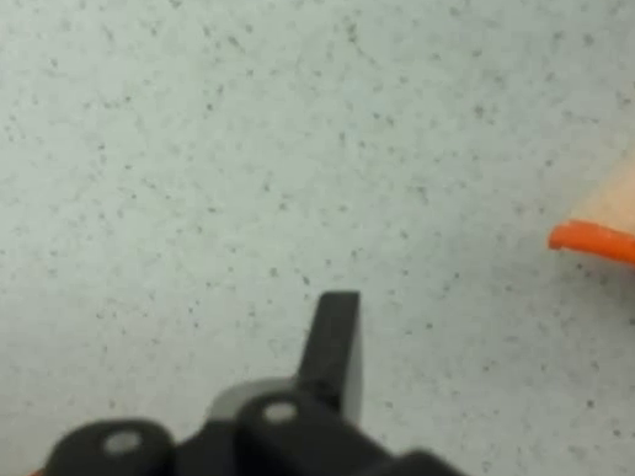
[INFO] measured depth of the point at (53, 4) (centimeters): 23.4
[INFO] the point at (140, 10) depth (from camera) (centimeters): 22.3
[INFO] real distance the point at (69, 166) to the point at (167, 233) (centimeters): 3.3
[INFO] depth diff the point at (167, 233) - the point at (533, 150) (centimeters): 6.4
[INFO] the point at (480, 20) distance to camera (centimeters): 18.6
